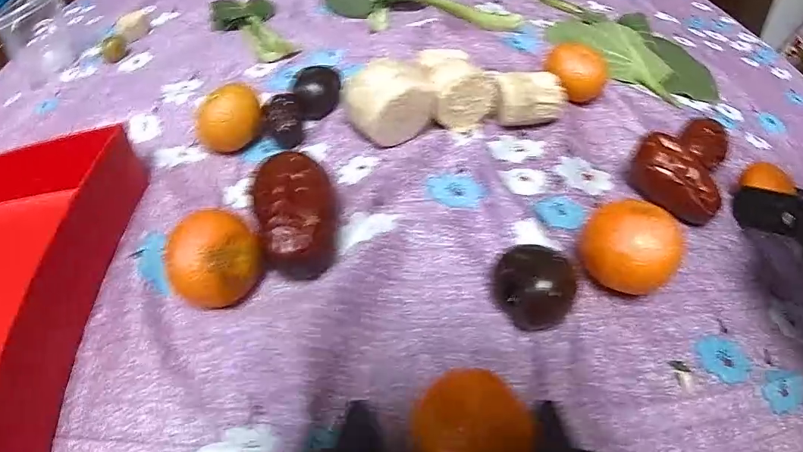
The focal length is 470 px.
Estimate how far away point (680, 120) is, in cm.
24.1
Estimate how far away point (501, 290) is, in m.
0.144
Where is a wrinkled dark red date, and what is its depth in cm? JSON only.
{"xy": [292, 214], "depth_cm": 14.2}
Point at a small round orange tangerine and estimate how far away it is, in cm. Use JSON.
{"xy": [474, 445], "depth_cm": 10.1}
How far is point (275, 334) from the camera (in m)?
0.139
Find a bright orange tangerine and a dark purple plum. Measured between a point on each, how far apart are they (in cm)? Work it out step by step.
Bright orange tangerine: at (631, 244), depth ≈ 14.2 cm
Dark purple plum: at (534, 286), depth ≈ 13.7 cm
Difference across the image ≈ 3.6 cm
Depth difference = 14.2 - 13.7 = 0.5 cm
Straight-line distance = sqrt(difference across the image^2 + depth difference^2) = sqrt(3.6^2 + 0.5^2) = 3.6 cm
